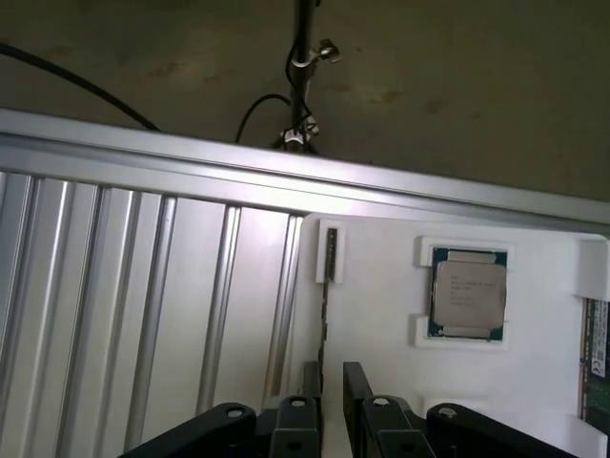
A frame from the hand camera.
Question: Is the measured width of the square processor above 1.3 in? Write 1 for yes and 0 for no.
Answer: 1

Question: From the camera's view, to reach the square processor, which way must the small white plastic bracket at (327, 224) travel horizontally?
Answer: right

